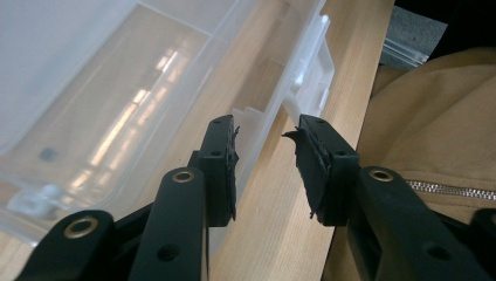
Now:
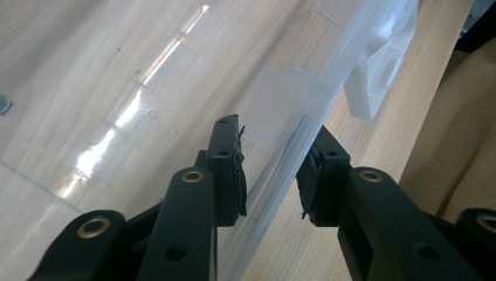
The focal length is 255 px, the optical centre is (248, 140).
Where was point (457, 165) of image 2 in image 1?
[385, 158]
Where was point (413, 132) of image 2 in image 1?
[354, 139]
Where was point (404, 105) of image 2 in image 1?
[344, 120]
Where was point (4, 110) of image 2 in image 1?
[51, 159]
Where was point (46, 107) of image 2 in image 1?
[80, 152]
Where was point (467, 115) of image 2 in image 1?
[391, 122]
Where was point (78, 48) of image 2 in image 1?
[101, 107]
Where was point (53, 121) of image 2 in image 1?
[87, 161]
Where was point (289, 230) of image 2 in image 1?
[271, 221]
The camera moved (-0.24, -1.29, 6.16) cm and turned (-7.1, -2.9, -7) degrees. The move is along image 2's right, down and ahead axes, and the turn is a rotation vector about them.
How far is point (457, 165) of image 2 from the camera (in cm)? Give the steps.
Match in image 1: (385, 158)
Lens distortion: small
With the camera's turn undone = (385, 158) rotated by (7.1, 2.9, 7) degrees = (400, 144)
Parallax in x = 400 - 457 = -57 px
Pixels from centre = 400 - 248 = 152 px
Depth = (focal length · move right - pixels from centre · move ahead) / parallax = (255 · (-0.24) - 152 · 6.16) / (-57) = (-61.2 - 936.32) / (-57) = -997.52 / (-57) = 17.5 cm
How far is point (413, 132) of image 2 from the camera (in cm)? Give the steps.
Match in image 1: (354, 139)
Lens distortion: small
With the camera's turn undone = (354, 139) rotated by (7.1, 2.9, 7) degrees = (371, 121)
Parallax in x = 371 - 413 = -42 px
Pixels from centre = 371 - 248 = 123 px
Depth = (focal length · move right - pixels from centre · move ahead) / parallax = (255 · (-0.24) - 123 · 6.16) / (-42) = (-61.2 - 757.68) / (-42) = -818.88 / (-42) = 19.5 cm
